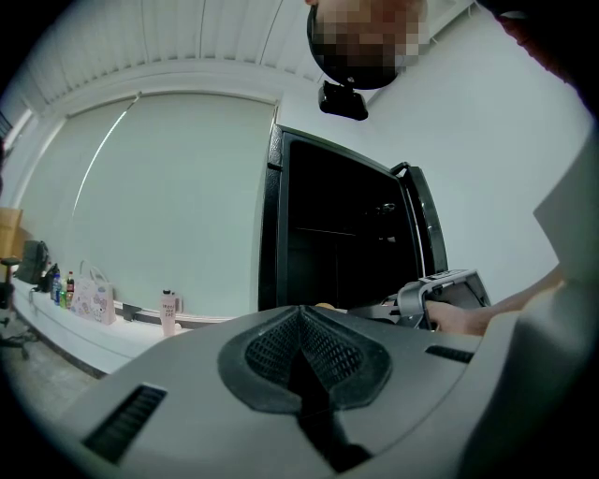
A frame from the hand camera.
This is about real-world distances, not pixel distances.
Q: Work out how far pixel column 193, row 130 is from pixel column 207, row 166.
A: Approximately 442 millimeters.
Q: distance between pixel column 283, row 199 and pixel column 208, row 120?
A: Approximately 1459 millimeters.
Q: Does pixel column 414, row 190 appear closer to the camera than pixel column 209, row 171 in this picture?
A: Yes.
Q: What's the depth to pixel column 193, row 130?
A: Approximately 852 millimeters.
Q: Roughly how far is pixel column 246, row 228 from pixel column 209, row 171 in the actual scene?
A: Approximately 522 millimeters.
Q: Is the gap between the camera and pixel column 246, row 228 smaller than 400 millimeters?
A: No.
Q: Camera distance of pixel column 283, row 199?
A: Approximately 188 millimeters.
